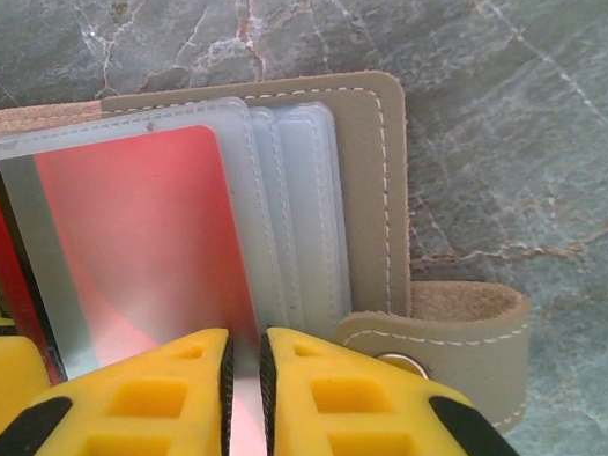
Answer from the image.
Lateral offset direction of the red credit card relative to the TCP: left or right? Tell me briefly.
Looks like left.
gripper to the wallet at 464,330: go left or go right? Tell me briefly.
The answer is right.
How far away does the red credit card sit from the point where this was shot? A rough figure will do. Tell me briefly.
It's roughly 0.09 m from the lens.
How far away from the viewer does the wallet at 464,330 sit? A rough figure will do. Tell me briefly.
0.07 m, roughly.
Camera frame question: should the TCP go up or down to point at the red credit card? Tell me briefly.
That's a move up.
